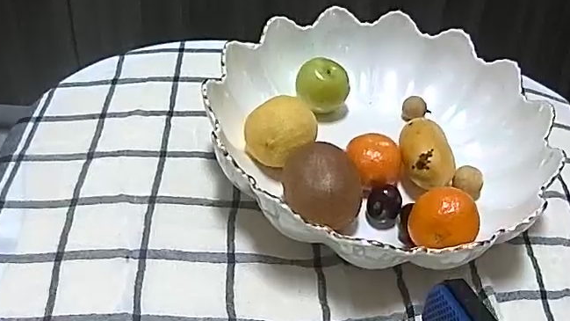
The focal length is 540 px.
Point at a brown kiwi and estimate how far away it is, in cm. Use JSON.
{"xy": [321, 182], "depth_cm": 35.7}
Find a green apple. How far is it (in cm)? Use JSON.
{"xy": [321, 83], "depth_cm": 45.4}
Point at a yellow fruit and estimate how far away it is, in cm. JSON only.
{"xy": [277, 126], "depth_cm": 39.4}
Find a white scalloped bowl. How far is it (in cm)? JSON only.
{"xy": [497, 130], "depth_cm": 42.3}
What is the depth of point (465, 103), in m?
0.457
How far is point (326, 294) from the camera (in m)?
0.346
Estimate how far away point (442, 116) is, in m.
0.469
